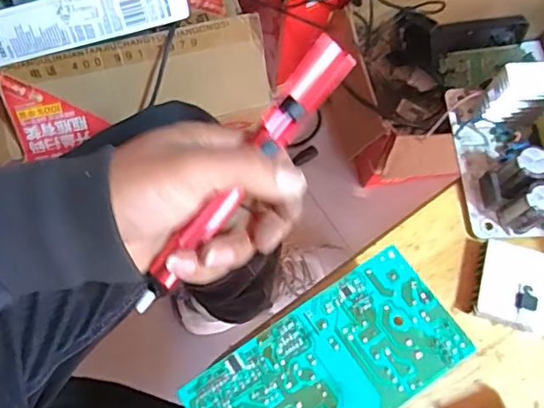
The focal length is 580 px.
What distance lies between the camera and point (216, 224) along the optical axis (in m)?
0.325

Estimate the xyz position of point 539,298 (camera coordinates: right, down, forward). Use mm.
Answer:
(158, 56, 360)

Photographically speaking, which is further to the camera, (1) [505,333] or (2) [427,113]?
(2) [427,113]

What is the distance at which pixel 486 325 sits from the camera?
0.371 meters

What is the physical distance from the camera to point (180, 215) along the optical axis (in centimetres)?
29.2

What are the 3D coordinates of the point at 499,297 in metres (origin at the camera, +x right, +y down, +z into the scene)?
(0.135, 0.056, 0.361)

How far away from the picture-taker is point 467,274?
14.95 inches

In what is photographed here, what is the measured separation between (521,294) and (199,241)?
19.5 cm

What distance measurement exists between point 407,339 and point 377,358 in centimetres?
2.0

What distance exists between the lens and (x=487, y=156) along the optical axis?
406mm

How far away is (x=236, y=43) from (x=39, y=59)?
0.223 meters

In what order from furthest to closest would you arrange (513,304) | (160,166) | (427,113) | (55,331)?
(427,113) → (55,331) → (513,304) → (160,166)

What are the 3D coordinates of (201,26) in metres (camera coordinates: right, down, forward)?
(-0.079, -0.200, 0.644)

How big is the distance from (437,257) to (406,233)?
2.4 cm

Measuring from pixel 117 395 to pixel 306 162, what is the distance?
49.0 centimetres

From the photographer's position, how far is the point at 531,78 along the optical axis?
0.373m

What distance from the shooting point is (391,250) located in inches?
13.40

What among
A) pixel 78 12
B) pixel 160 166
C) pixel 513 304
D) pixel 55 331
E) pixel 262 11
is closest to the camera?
pixel 160 166

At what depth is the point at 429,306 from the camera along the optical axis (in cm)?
33.2

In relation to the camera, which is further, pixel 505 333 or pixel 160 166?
pixel 505 333

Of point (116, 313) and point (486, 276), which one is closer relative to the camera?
point (486, 276)

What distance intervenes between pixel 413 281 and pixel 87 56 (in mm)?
464

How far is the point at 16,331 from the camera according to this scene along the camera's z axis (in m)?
0.406
